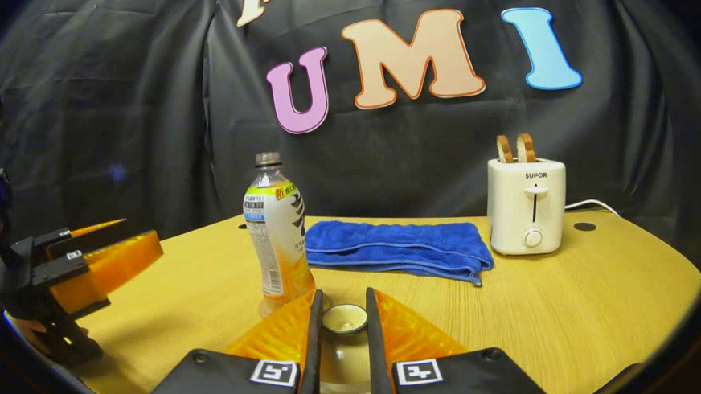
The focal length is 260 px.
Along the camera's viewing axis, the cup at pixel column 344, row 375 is 9 centimetres out.
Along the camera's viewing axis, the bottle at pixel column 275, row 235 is 24 centimetres out.
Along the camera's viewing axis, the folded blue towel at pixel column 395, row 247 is 40 centimetres out.
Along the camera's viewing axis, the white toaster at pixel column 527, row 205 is 33 centimetres out.
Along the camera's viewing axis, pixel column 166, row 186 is 90 centimetres out.
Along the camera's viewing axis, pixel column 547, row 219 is 31 centimetres out.
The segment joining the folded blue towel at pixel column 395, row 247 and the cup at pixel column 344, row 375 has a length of 32 centimetres.
